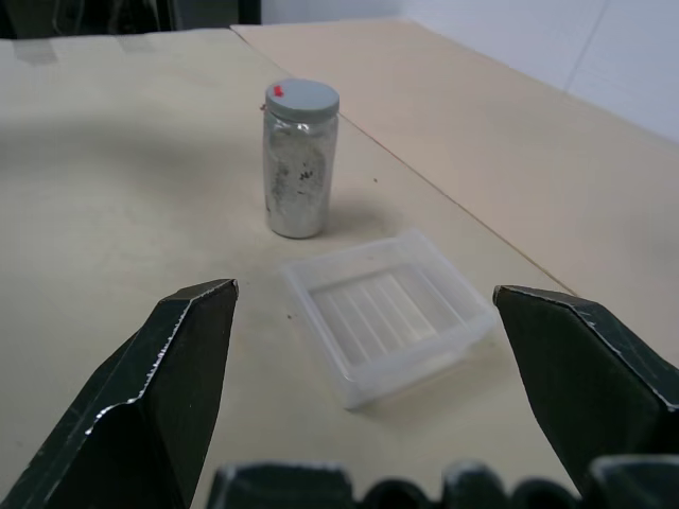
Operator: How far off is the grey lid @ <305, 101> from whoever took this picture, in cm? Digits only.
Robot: 28.4
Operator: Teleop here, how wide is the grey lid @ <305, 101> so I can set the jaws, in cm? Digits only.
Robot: 4.9
